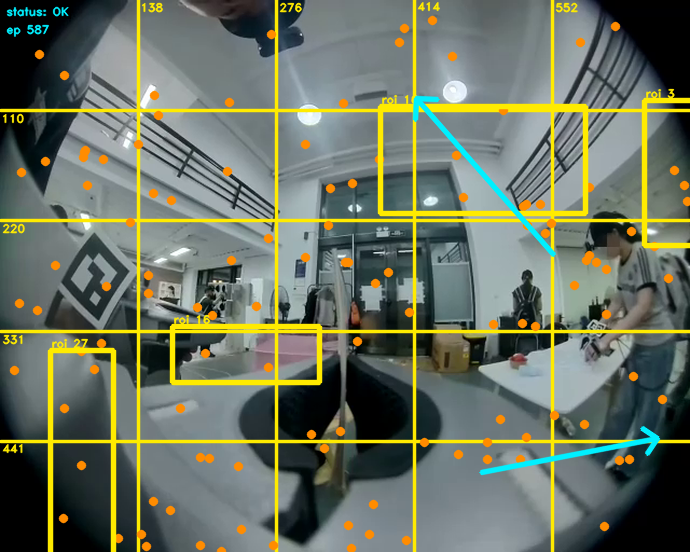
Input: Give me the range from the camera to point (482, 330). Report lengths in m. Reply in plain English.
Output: Point (482, 330) sits 2.43 m from the camera.
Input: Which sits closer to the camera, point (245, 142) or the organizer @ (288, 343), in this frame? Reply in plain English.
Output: Between point (245, 142) and the organizer @ (288, 343), the lens is nearest to the organizer @ (288, 343).
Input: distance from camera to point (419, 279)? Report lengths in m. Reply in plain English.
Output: Looking through the camera, point (419, 279) is about 3.22 m away.
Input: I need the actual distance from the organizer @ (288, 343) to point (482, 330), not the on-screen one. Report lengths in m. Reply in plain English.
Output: The direct distance between the organizer @ (288, 343) and point (482, 330) works out to 3.39 m.
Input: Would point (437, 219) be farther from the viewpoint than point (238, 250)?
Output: No
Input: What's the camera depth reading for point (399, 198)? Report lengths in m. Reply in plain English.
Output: The photo places point (399, 198) at a depth of 3.69 m.
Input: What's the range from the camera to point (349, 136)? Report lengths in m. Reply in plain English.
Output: The estimated depth of point (349, 136) from the camera is 3.16 m.
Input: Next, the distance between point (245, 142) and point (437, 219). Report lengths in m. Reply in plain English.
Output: The estimated distance from point (437, 219) to point (245, 142) is 4.91 m.
